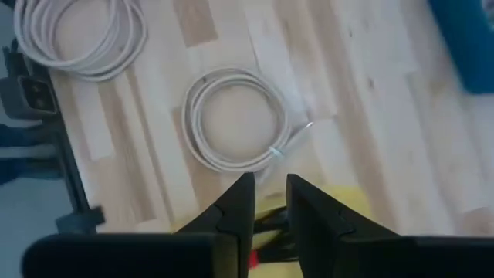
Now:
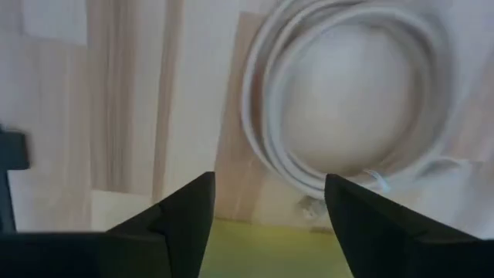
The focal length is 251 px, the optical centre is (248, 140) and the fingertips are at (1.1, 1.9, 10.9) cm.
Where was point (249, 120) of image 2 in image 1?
[195, 152]
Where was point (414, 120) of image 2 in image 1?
[278, 113]
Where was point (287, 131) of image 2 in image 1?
[216, 148]
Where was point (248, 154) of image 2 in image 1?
[205, 169]
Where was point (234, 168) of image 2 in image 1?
[203, 180]
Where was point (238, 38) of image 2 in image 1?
[174, 120]
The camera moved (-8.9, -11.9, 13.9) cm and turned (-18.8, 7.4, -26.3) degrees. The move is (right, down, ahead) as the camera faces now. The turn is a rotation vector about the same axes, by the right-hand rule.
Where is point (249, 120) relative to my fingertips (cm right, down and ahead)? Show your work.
In image 1: (195, 152)
Lens distortion: small
Corrected for the turn = (195, 152) rotated by (18.8, -7.4, 26.3) degrees = (177, 34)
Disparity in y = 34 - 120 = -86 px
Pixels from centre = 34 - 140 = -106 px
Depth = (focal length · move down - pixels from centre · move ahead) / disparity = (251 · (-11.9) - (-106) · 13.9) / (-86) = (-2986.9 - (-1473.4)) / (-86) = -1513.5 / (-86) = 17.6 cm
Right of the camera = (x - centre x) · depth / focal length = (249 - 248) · 17.6 / 251 = 0.1 cm
Down from the camera = (y - centre y) · depth / focal length = (120 - 140) · 17.6 / 251 = -1.4 cm
From the fingertips = (right, down, depth) - fingertips = (0.1, -1.4, 17.6) - (1.1, 1.9, 10.9) = (-1.0, -3.3, 6.7) cm
Between the fingers? no
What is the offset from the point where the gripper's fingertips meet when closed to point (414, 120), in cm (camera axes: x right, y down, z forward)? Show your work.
In image 1: (278, 113)
Lens distortion: small
Corrected for the turn = (278, 113) rotated by (18.8, -7.4, 26.3) degrees = (277, 38)
Disparity in x = 277 - 414 = -137 px
Pixels from centre = 277 - 248 = 29 px
Depth = (focal length · move right - pixels from centre · move ahead) / disparity = (251 · (-8.9) - 29 · 13.9) / (-137) = (-2233.9 - 403.1) / (-137) = -2637 / (-137) = 19.2 cm
Right of the camera ≈ 12.9 cm
Down from the camera ≈ -1.6 cm
From the fingertips = (right, down, depth) - fingertips = (12.9, -1.6, 19.2) - (1.1, 1.9, 10.9) = (11.8, -3.5, 8.3) cm
Between the fingers? no
